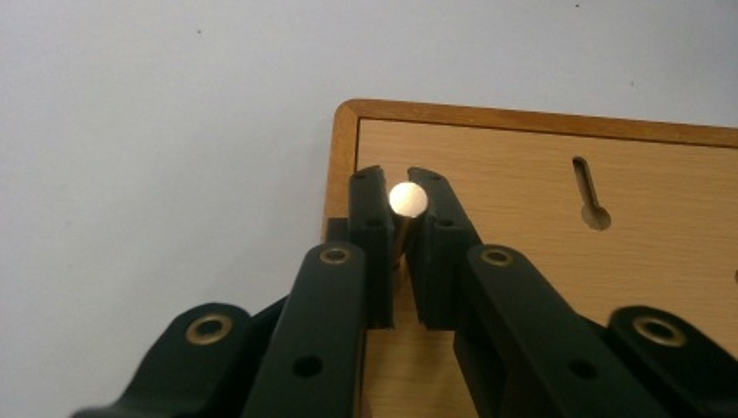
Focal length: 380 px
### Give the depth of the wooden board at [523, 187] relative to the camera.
Around 0.136 m.

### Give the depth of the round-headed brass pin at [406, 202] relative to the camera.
Around 0.095 m.

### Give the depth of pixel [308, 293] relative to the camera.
Around 0.066 m.

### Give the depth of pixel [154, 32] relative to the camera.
Around 0.194 m.

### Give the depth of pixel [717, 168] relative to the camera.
Around 0.143 m.

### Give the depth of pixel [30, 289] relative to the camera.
Around 0.128 m.

